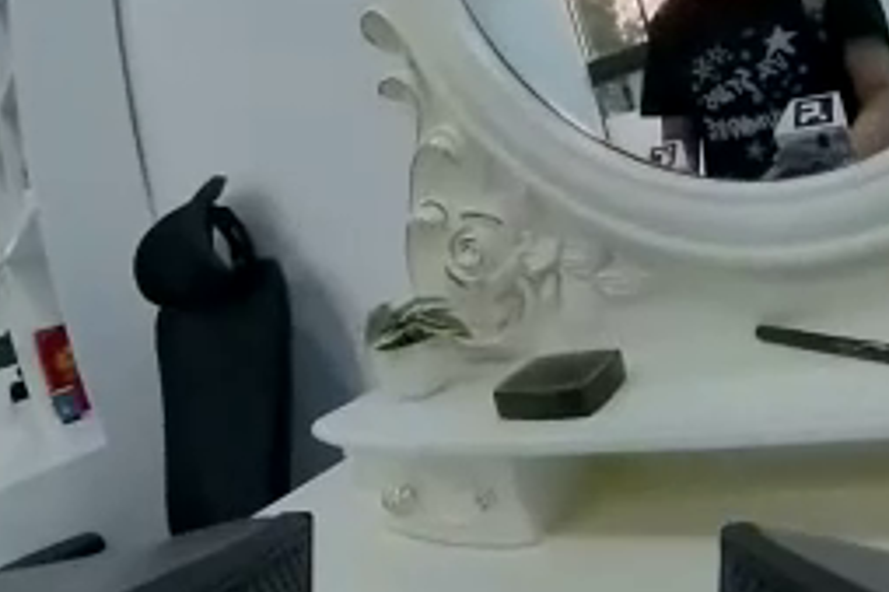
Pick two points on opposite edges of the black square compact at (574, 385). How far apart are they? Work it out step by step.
Real size ≈ 7.7 cm
Endpoints: (494, 392), (623, 381)
Size in the image = √((623 − 494)² + (392 − 381)²) = 129 px
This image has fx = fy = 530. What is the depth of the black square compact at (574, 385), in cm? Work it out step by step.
Distance from the camera = focal length × real size ÷ size in the image = 530 × 7.7 ÷ 129 = 31.6 cm
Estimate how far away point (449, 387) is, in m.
0.413
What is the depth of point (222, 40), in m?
0.732
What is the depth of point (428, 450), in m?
0.314
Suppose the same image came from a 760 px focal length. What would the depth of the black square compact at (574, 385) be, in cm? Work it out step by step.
Distance from the camera = focal length × real size ÷ size in the image = 760 × 7.7 ÷ 129 = 45.4 cm
